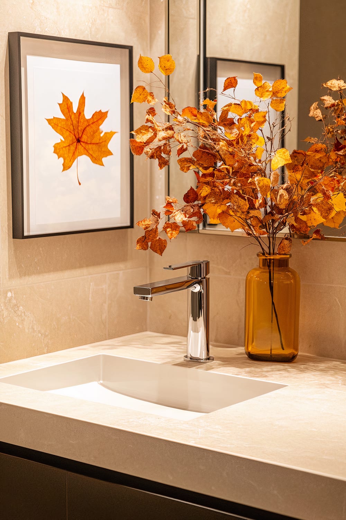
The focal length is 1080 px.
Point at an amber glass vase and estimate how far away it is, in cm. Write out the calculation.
Pixel: (272, 310)
Edges: (271, 360), (274, 254)
Span in the image = sqrt((274 - 271)**2 + (360 - 254)**2) = 106 px
Actual span ~ 19.7 cm
Distance from the camera = focal length * actual span / span in the image = 1080 * 19.7 / 106 = 200.7 cm
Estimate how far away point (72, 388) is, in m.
2.069
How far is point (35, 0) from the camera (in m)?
2.052
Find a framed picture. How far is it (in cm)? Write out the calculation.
Pixel: (69, 135)
Edges: (66, 38), (72, 232)
Span in the image = sqrt((72 - 66)**2 + (232 - 38)**2) = 194 px
Actual span ~ 37.6 cm
Distance from the camera = focal length * actual span / span in the image = 1080 * 37.6 / 194 = 209.3 cm
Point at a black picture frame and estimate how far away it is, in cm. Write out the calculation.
Pixel: (19, 133)
Edges: (44, 35), (61, 233)
Span in the image = sqrt((61 - 44)**2 + (233 - 35)**2) = 199 px
Actual span ~ 37.0 cm
Distance from the camera = focal length * actual span / span in the image = 1080 * 37.0 / 199 = 200.8 cm
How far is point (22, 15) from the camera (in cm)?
203.0
